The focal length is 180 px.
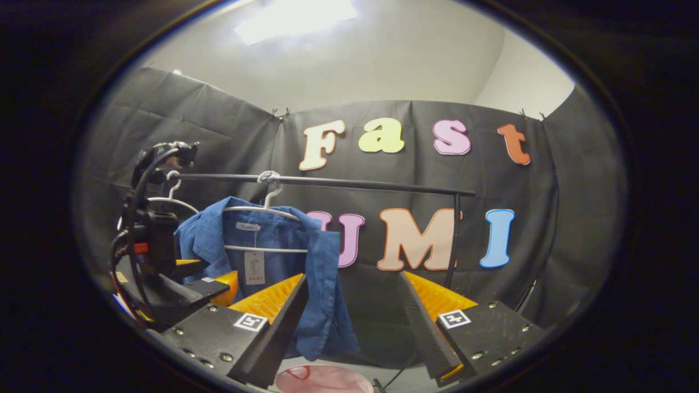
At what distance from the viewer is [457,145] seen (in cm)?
72.5

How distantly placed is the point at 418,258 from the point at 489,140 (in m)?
0.752

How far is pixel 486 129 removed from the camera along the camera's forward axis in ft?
2.200

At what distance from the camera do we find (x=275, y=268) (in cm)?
33.9

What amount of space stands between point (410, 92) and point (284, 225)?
58.32 inches

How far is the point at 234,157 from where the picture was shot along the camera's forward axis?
2.722 ft

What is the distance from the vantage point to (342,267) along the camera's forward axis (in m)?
0.790

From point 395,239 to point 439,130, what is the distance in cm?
65.1

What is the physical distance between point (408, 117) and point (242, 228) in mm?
953

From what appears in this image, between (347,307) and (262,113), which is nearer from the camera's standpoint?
(347,307)

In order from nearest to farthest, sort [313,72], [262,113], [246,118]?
[246,118], [262,113], [313,72]

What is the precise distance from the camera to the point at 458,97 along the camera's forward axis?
127.9 centimetres

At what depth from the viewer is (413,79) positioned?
1189mm

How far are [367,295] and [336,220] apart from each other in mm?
439

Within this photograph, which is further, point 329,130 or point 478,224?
point 329,130

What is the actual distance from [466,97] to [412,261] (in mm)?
1831

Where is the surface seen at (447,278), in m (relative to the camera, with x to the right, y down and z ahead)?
(0.267, 0.253, 0.386)

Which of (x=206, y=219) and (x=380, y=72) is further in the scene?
(x=380, y=72)

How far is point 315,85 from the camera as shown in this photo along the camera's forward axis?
1325 mm

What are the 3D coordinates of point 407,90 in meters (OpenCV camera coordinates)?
(0.494, -1.057, 1.240)

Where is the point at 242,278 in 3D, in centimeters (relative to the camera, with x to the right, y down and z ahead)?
(-21.6, 18.5, 27.6)

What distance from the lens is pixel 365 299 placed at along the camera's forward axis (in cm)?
71.2

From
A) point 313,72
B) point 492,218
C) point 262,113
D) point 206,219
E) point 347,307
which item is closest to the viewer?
point 206,219
